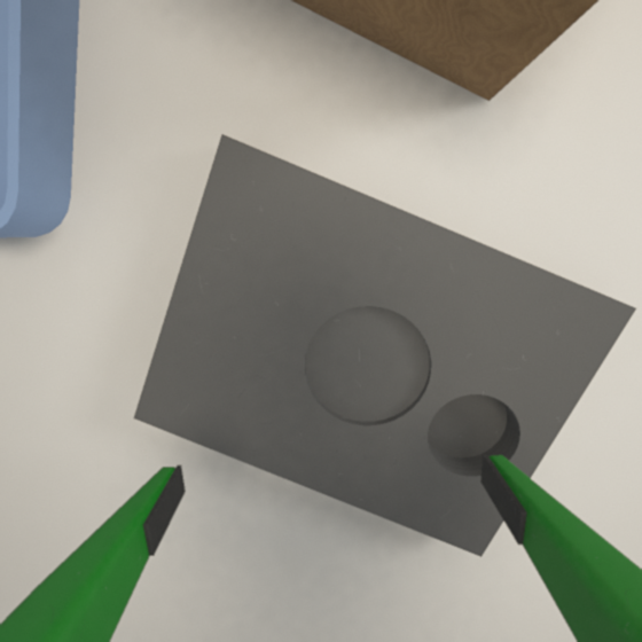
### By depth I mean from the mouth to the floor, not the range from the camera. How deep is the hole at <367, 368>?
about 0.4 cm

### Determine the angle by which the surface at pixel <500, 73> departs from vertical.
about 0 deg

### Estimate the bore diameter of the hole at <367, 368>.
about 5.4 cm

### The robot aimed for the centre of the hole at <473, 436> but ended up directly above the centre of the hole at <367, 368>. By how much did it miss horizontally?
about 5.6 cm

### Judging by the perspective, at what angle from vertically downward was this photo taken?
about 14 deg

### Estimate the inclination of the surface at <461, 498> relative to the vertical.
about 90 deg

